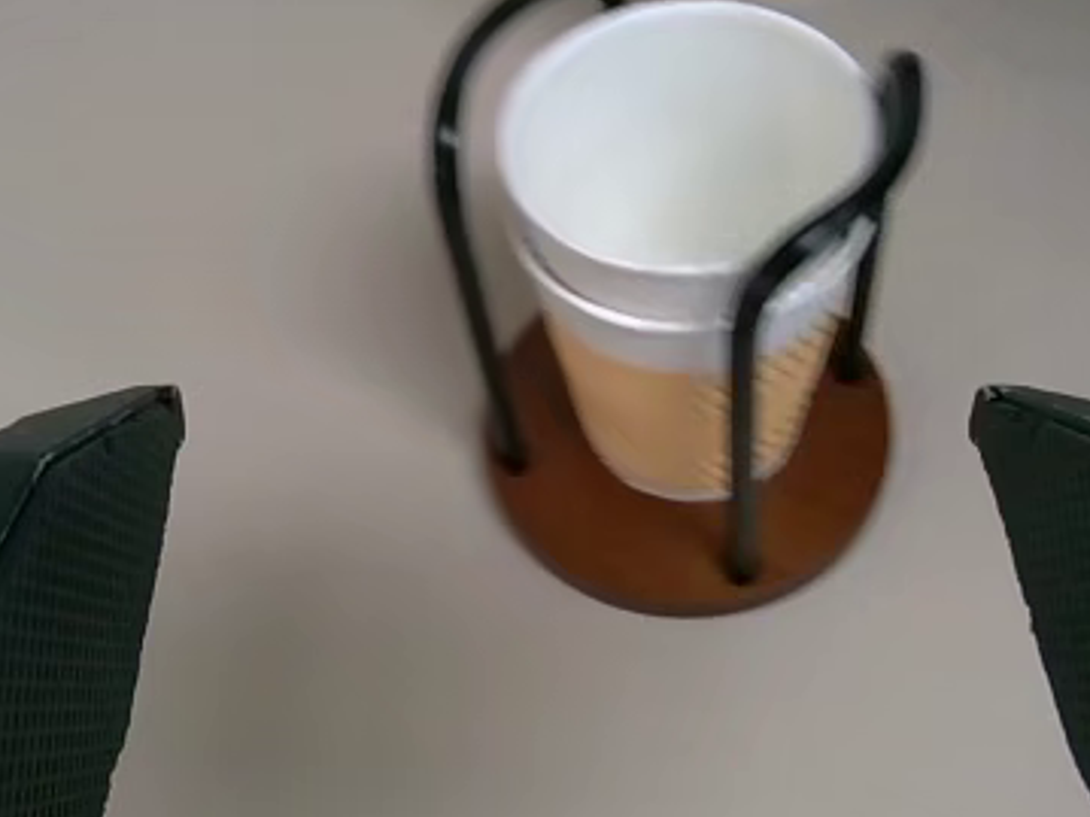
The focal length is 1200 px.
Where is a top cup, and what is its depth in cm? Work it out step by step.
Position in the image: (678, 132)
Edges: (550, 271), (791, 19)
Span in pixels = sqrt((791 - 550)^2 + (271 - 19)^2) = 349 px
Actual span ≈ 7.1 cm
Distance = focal length * actual span / span in pixels = 1200 * 7.1 / 349 = 24.4 cm
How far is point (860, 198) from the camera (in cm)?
20.5
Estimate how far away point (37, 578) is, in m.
0.073
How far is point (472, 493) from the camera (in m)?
0.311
